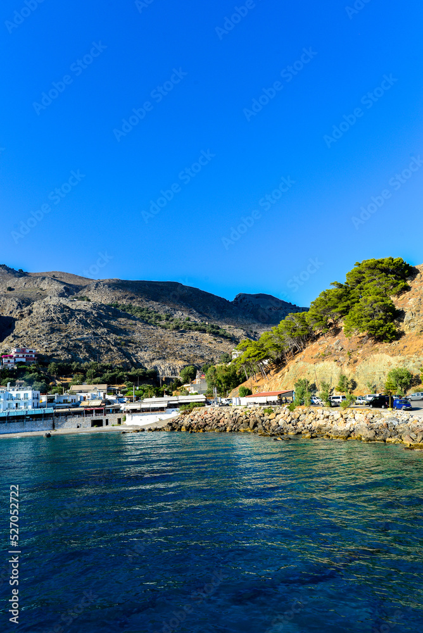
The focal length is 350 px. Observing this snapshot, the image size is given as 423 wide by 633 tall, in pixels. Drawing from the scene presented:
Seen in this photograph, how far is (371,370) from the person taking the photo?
194 feet

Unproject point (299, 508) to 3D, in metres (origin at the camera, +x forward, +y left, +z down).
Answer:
(15.36, -3.85, 8.44)

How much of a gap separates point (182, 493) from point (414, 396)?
129 ft

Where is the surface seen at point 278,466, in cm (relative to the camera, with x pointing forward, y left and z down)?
(2438, -470, 1049)

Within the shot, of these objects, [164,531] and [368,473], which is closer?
[164,531]

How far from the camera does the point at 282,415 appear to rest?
48.5 meters

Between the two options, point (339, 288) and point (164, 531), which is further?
point (339, 288)

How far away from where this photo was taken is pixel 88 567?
11109 millimetres

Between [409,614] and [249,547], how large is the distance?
17.0 ft

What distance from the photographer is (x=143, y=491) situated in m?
19.7

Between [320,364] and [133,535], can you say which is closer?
[133,535]

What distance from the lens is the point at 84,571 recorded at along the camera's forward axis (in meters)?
10.8

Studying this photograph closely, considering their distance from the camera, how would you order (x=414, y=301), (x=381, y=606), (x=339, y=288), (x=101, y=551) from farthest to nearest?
(x=339, y=288) > (x=414, y=301) > (x=101, y=551) > (x=381, y=606)

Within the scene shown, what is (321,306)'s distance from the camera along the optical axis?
253ft

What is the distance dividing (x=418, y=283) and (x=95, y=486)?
69.0 m

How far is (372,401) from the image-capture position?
1788 inches

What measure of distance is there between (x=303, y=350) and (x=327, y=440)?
42.7 metres

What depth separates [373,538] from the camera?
1205 centimetres

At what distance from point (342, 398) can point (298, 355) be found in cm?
2508

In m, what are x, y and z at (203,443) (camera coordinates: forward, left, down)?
(40.56, 0.92, 14.73)

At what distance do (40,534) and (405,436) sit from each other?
30416 millimetres

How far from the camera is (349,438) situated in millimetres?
36938

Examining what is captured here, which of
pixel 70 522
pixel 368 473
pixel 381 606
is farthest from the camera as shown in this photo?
pixel 368 473
